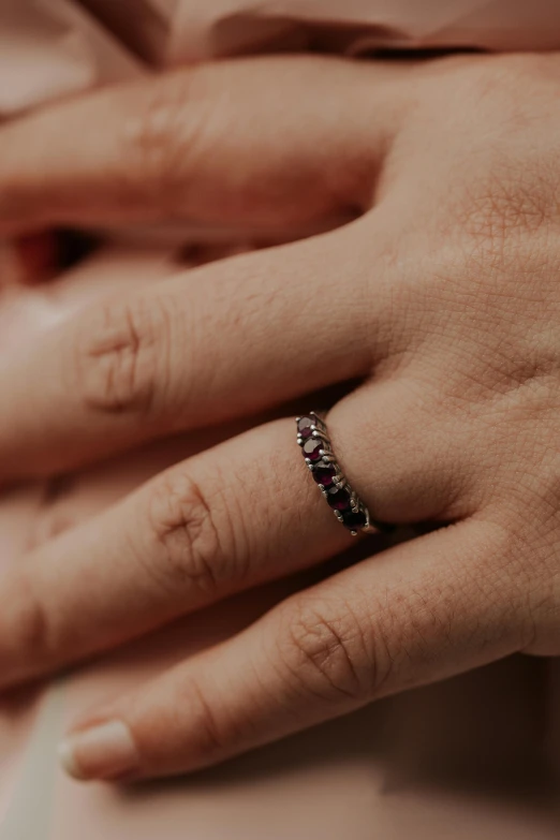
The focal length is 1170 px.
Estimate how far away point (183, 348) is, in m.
0.155
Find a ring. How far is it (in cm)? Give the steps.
Location: (332, 475)
Edges: (300, 417), (360, 530)
Apparent size = sqrt((360 - 300)^2 + (530 - 417)^2) = 128 px
Real size: about 1.6 cm
Depth = focal length * real size / apparent size = 1170 * 1.6 / 128 = 14.6 cm
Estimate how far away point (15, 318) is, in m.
0.181
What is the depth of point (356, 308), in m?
0.149
